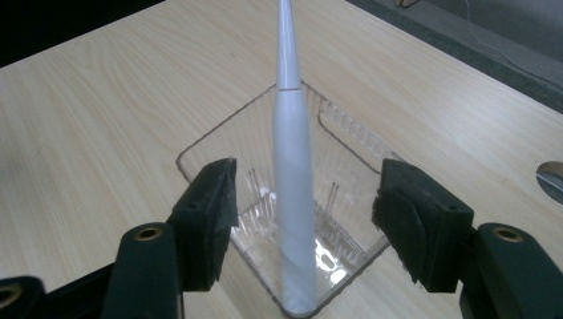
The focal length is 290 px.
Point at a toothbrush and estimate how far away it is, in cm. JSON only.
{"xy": [292, 173], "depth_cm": 17.4}
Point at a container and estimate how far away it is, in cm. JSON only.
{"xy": [219, 140], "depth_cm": 17.7}
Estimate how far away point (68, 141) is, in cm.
30.8
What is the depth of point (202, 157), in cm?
17.4
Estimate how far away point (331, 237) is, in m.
0.241
